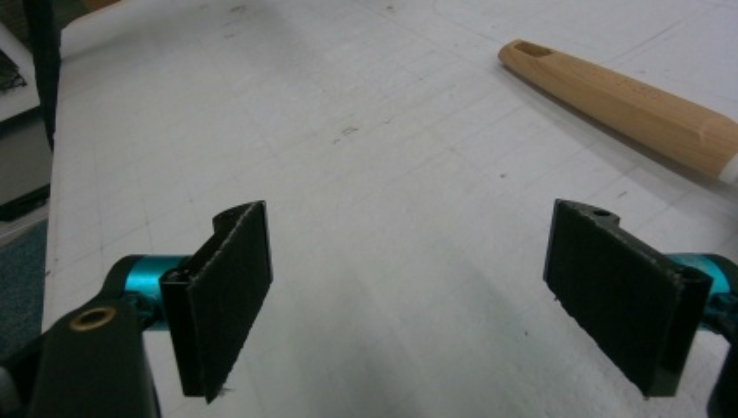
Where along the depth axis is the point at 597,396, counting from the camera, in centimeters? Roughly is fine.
Approximately 11 centimeters.

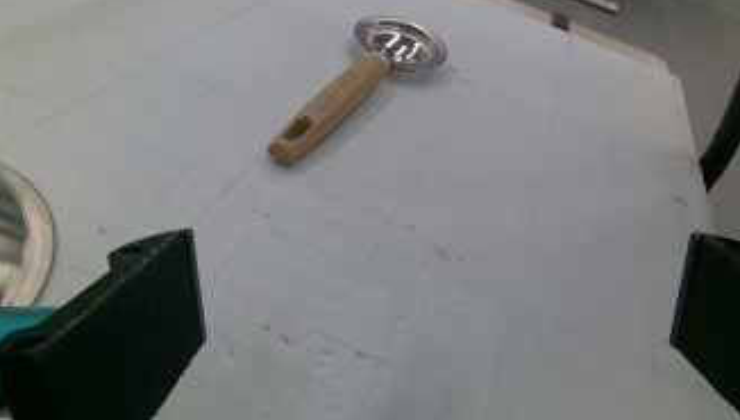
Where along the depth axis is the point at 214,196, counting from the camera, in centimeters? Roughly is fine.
Approximately 25 centimeters.

